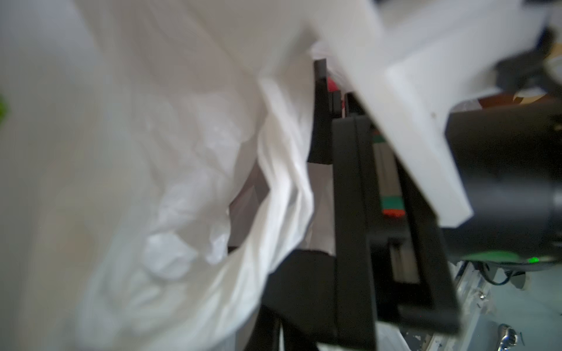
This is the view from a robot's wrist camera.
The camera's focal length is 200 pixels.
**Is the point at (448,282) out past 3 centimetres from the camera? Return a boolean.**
True

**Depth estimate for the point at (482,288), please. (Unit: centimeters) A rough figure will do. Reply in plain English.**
Approximately 26 centimetres.

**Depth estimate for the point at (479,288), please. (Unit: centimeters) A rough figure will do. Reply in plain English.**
That's 26 centimetres.

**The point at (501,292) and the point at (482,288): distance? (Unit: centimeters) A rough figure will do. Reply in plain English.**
Just about 5 centimetres.

